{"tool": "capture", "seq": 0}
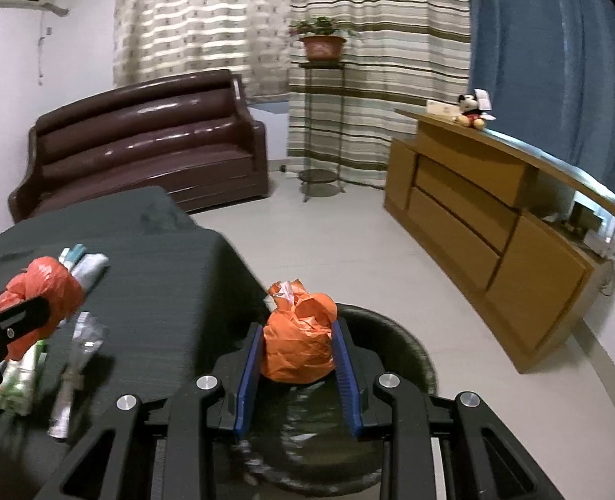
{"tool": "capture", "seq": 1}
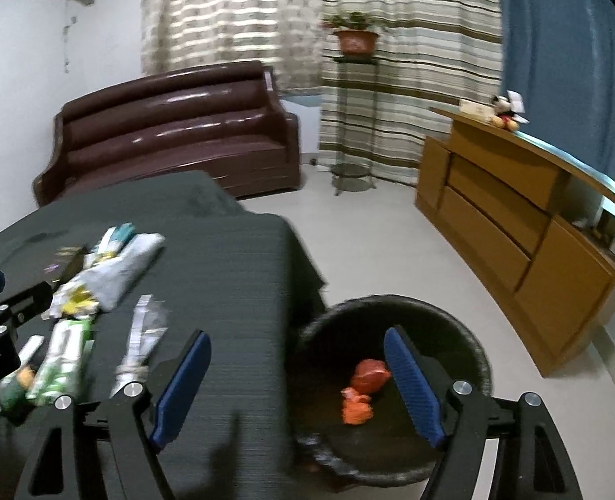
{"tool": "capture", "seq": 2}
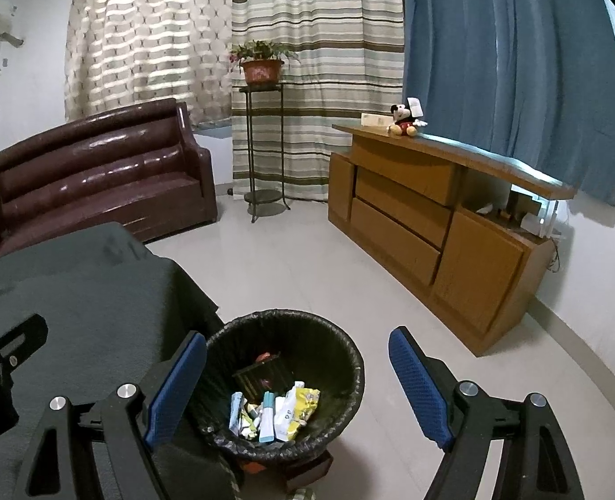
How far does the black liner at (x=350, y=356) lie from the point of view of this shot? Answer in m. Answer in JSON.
{"answer_m": 0.34}
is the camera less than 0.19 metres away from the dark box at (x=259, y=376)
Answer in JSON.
{"answer": false}
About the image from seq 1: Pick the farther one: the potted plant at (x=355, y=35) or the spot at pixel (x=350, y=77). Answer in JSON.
{"answer": "spot at pixel (x=350, y=77)"}
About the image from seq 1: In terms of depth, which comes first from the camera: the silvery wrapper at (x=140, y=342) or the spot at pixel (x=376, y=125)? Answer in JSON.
{"answer": "silvery wrapper at (x=140, y=342)"}
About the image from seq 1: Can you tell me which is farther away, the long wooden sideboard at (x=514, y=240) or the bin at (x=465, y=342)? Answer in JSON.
{"answer": "long wooden sideboard"}
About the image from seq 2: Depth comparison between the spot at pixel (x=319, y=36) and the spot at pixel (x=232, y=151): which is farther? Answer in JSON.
{"answer": "spot at pixel (x=232, y=151)"}
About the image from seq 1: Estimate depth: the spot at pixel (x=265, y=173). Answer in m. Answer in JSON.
{"answer_m": 1.71}
